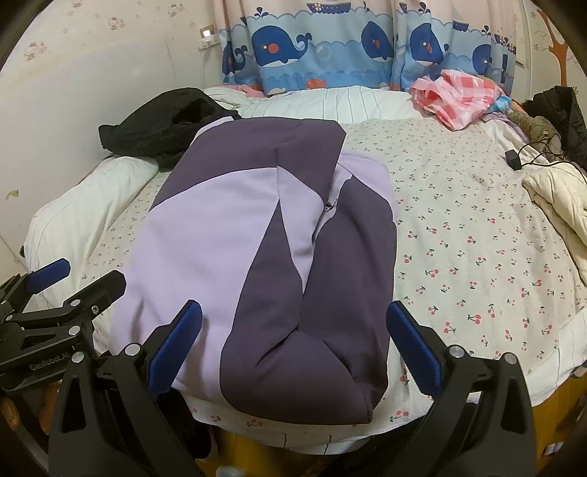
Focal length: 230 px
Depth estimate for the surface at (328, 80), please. 37.4 inches.
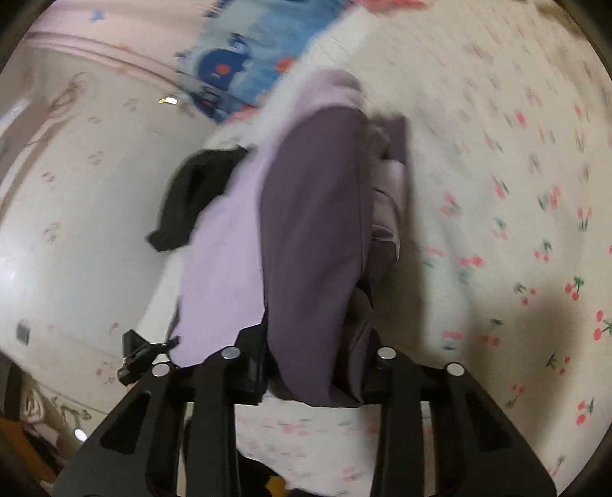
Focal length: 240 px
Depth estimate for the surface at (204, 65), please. 30.9 inches.
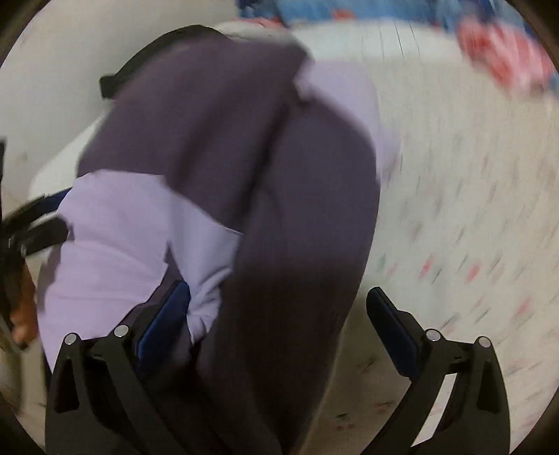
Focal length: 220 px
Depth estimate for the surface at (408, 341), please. 2.5 inches.
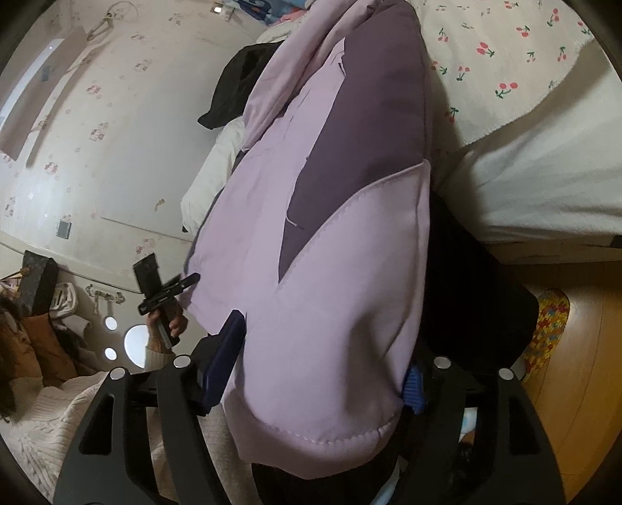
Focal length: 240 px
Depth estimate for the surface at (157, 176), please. 40.4 inches.
